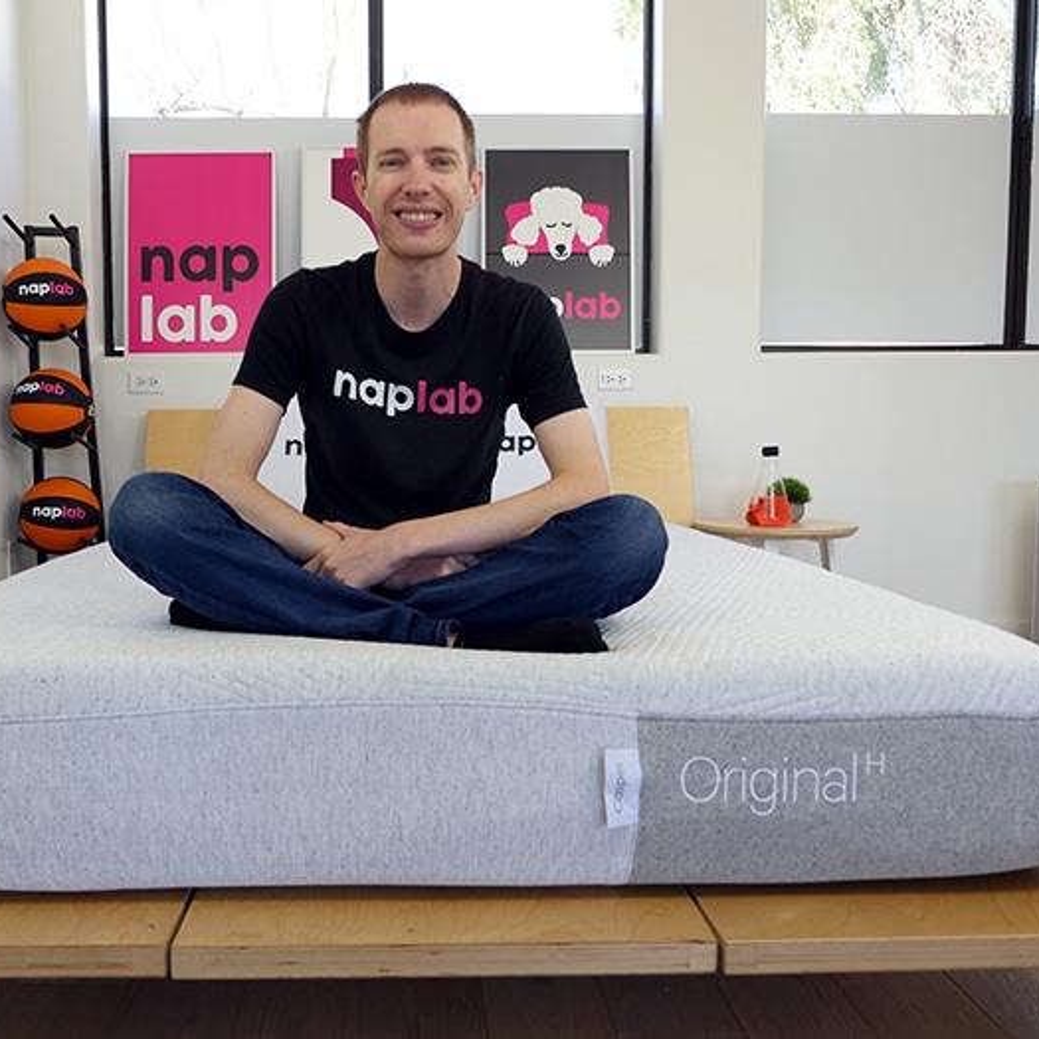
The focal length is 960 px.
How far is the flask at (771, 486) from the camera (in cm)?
285.0
